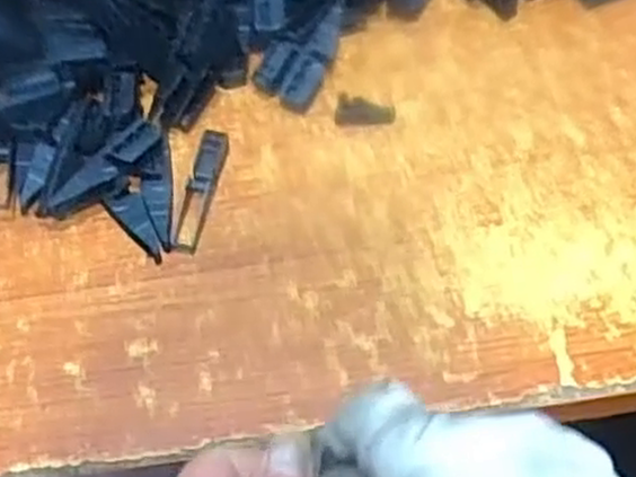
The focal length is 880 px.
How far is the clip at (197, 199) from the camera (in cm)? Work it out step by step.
Endpoints: (219, 131), (180, 252)
Actual size ≈ 6.2 cm
Size in the image = √((219 - 180)² + (252 - 131)²) = 127 px
Distance = focal length × actual size / size in the image = 880 × 6.2 / 127 = 43.0 cm
